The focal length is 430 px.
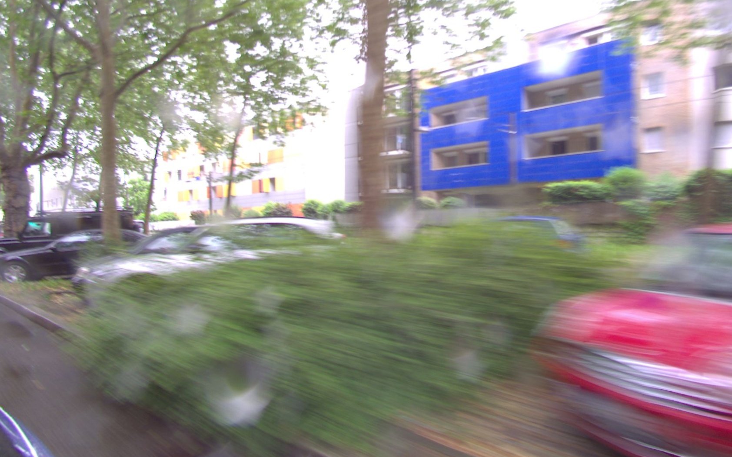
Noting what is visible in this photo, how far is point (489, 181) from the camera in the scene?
88.0ft

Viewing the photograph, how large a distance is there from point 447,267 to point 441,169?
25293mm

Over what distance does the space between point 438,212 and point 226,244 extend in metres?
21.1

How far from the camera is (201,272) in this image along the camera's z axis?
5.50m

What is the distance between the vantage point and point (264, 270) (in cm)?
465

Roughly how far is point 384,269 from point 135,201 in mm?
63265

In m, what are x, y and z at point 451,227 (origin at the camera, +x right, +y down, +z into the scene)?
(1.22, -0.02, 6.19)

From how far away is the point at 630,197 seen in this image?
19428mm

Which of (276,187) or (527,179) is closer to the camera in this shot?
(527,179)

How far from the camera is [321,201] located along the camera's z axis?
116 ft

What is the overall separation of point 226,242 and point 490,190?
77.8 feet

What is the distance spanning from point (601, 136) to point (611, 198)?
3.50 meters

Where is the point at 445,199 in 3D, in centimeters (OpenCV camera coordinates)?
(567, -200, 3090)

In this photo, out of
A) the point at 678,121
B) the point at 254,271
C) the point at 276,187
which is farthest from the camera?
the point at 276,187

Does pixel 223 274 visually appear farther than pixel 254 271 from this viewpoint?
Yes

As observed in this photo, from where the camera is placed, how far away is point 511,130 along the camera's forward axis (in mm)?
25770

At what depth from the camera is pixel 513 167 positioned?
20.9 meters

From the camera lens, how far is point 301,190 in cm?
4095

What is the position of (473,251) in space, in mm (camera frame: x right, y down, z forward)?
(1300, 275, 5245)

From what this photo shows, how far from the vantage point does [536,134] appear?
2540 cm

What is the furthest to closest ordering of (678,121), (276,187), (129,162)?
(276,187), (129,162), (678,121)

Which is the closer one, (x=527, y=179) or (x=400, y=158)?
(x=527, y=179)

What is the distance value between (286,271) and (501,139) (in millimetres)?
23839
